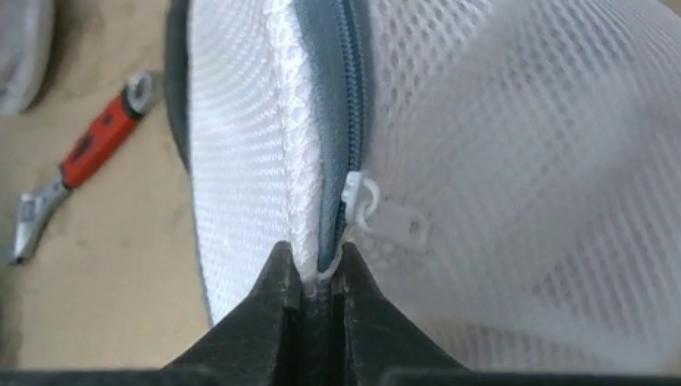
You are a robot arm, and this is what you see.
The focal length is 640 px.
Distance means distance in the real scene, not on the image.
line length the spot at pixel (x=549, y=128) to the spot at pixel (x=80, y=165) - 0.46 m
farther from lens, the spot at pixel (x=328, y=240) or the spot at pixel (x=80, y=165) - the spot at pixel (x=80, y=165)
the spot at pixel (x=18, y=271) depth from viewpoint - 0.59 m
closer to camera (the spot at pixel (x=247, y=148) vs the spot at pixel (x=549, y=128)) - the spot at pixel (x=549, y=128)
